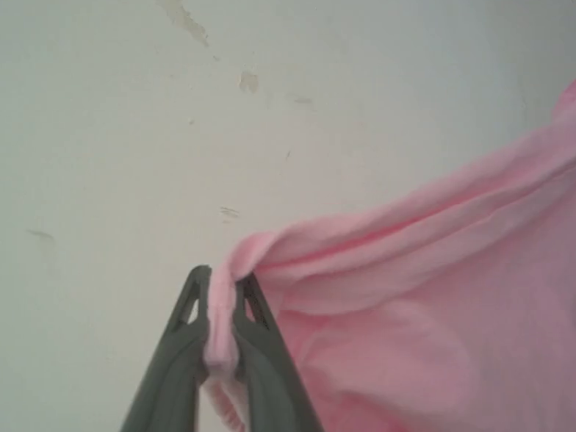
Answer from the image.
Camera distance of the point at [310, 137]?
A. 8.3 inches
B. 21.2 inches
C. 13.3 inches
C
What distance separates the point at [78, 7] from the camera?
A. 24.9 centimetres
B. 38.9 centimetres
A
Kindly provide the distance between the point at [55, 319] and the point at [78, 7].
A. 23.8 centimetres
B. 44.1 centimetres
A
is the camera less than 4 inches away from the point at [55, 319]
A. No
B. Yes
A
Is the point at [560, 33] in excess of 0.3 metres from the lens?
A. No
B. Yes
B
